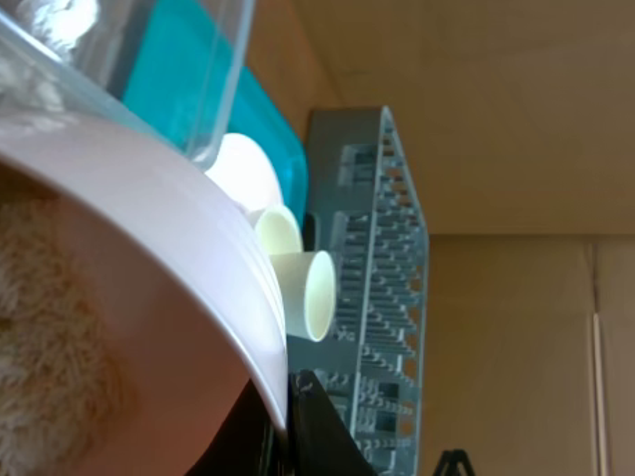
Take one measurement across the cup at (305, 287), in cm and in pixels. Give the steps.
Real span ≈ 7.2 cm
Endpoints: (301, 253), (312, 339)
Span in pixels = √((312 − 301)² + (339 − 253)²) = 87 px
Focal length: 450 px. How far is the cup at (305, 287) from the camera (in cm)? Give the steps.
Depth = focal length × real span ÷ span in pixels = 450 × 7.2 ÷ 87 = 37.2 cm
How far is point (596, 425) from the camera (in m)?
0.972
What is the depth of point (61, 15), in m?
0.205
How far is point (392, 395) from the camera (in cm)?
82.3
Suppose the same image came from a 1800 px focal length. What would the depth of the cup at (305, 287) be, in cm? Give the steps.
Depth = focal length × real span ÷ span in pixels = 1800 × 7.2 ÷ 87 = 149.0 cm
